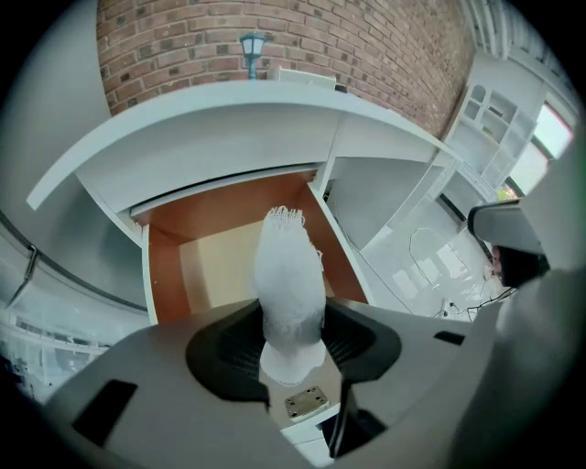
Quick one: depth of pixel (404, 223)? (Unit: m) 1.108 metres.
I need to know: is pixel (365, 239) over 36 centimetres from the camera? Yep.
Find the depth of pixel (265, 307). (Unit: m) 0.076 metres.
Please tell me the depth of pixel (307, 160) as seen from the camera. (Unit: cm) 17.9 centimetres.
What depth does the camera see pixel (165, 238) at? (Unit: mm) 192 millimetres.
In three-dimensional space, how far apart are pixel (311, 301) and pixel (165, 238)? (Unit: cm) 26.3 centimetres.
